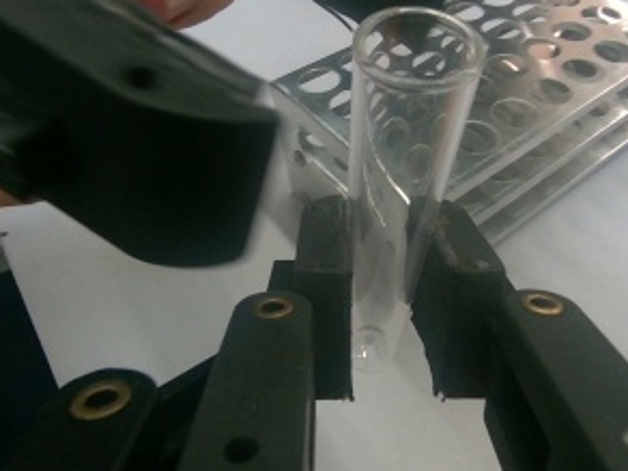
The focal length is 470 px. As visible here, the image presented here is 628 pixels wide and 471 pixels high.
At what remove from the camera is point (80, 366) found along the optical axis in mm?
217

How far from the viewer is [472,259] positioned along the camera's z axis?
0.080 metres

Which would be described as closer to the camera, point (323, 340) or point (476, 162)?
point (323, 340)

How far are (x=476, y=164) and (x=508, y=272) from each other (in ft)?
0.254

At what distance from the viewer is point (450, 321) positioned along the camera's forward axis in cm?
8.0

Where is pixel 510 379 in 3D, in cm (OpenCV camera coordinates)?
(3.1, 2.3, 7.2)

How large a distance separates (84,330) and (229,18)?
292mm

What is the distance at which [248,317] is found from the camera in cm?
7.4

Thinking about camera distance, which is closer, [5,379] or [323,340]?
[323,340]

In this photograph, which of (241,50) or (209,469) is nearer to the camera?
(209,469)

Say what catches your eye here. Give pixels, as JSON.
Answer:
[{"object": "clear glass tube", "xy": [405, 166]}]

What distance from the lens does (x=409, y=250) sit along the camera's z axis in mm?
85

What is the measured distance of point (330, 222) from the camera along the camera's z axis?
9.3 centimetres

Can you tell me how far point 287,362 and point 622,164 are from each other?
0.274 m

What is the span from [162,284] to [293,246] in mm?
69

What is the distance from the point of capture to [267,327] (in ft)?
0.231

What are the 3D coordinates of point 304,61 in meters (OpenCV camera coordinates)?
(-0.007, -0.131, 0.353)

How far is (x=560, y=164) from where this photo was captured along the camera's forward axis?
0.212 meters
